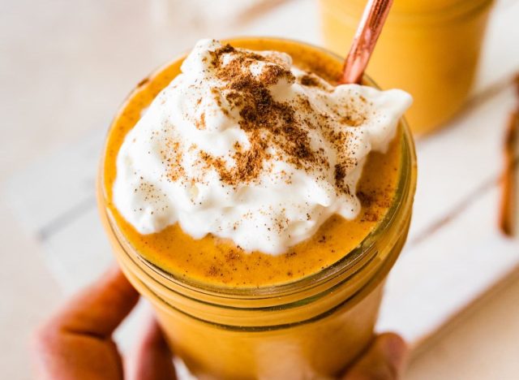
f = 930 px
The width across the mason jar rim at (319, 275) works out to 75 mm.
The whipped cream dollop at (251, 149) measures 75 mm across.
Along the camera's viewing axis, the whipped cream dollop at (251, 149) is 233 mm out.
